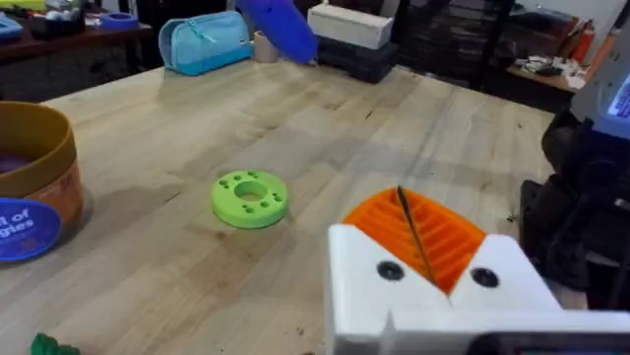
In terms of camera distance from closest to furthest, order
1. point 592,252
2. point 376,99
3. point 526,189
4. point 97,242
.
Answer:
1. point 97,242
2. point 592,252
3. point 526,189
4. point 376,99

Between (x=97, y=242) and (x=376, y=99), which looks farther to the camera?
(x=376, y=99)

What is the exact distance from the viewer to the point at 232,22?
79.6 centimetres

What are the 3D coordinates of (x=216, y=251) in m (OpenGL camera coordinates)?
(-0.097, -0.072, -0.363)

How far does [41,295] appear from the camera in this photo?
301 millimetres

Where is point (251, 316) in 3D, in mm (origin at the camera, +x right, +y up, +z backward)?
(-53, -117, -311)

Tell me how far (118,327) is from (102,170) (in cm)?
23.0

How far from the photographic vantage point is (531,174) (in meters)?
0.584

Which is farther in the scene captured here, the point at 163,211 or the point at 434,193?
the point at 434,193

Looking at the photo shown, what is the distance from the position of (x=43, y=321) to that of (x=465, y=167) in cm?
55.7

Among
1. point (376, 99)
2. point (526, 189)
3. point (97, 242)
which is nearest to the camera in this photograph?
point (97, 242)

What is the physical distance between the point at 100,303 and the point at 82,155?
0.793 ft

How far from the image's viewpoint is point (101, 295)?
1.011 ft

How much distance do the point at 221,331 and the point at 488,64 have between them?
5.301 ft

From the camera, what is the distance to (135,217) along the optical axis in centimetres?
38.8

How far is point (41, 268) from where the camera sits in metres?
0.321

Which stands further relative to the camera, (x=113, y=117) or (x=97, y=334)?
(x=113, y=117)

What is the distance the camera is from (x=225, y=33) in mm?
770

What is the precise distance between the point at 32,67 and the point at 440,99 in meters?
2.826

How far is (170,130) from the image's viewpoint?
54.2cm

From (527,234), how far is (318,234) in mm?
254

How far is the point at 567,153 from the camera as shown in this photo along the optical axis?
14.28 inches

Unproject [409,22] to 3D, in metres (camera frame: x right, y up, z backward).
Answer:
(0.431, 0.706, -1.596)
